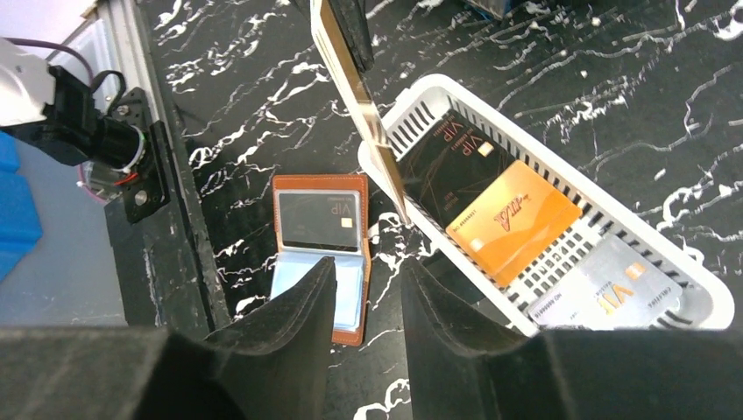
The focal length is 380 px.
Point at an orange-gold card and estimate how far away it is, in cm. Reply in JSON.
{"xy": [522, 213], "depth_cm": 30.4}
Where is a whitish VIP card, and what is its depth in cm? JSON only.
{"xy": [615, 292], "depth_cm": 26.8}
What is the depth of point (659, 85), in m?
0.295
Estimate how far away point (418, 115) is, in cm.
35.4
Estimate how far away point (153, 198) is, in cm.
48.5
